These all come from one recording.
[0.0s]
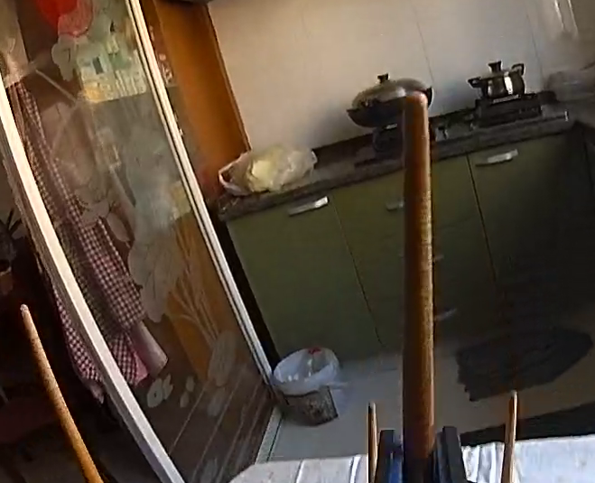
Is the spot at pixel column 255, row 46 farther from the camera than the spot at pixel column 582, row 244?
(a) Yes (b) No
a
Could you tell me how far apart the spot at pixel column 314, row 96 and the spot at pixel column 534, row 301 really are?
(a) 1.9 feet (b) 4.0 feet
b
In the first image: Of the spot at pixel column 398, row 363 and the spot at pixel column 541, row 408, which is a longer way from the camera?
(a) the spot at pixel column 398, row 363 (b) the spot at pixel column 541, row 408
a
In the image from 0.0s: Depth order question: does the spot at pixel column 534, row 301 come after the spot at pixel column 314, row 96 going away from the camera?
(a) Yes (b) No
b
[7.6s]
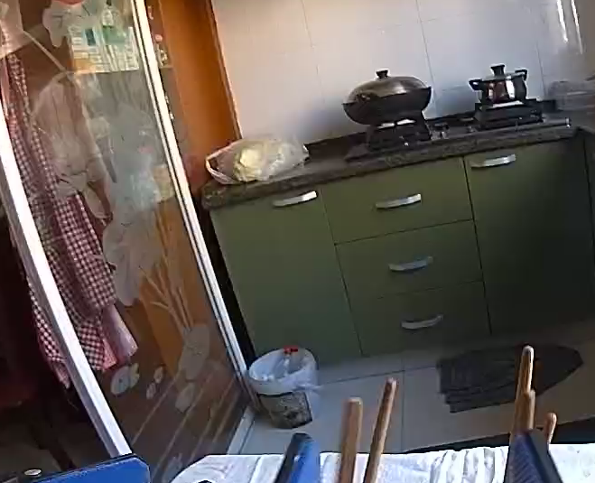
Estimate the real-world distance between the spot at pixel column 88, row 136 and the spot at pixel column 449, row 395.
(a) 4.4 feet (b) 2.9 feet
a
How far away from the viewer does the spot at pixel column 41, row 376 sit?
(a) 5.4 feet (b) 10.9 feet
a
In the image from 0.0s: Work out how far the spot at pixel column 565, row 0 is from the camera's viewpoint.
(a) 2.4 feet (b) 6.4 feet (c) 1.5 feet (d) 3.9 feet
b
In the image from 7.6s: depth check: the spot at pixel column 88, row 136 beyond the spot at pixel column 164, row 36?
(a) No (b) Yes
a
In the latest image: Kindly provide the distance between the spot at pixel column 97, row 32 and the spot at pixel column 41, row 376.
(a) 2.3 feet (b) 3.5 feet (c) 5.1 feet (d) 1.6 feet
b
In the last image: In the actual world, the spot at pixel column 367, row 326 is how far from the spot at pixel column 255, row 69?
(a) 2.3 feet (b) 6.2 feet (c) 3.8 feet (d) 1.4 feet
c
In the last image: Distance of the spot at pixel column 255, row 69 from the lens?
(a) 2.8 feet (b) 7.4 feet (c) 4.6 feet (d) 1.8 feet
b
